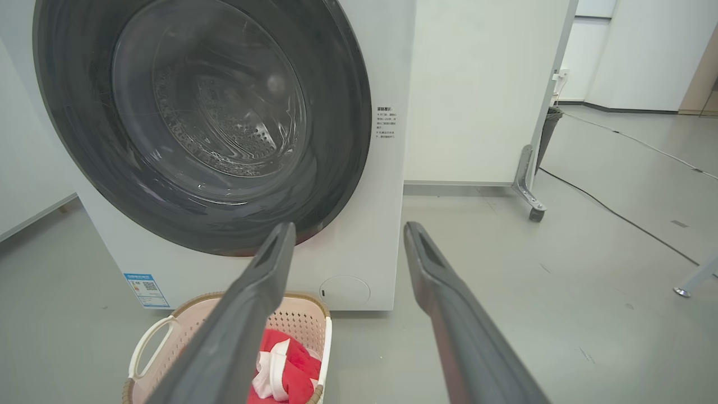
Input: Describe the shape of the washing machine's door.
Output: The door is round.
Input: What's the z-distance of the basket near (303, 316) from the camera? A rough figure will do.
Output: ~528 mm
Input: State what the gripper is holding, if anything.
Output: Nothing
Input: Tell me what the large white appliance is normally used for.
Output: Washing clothes
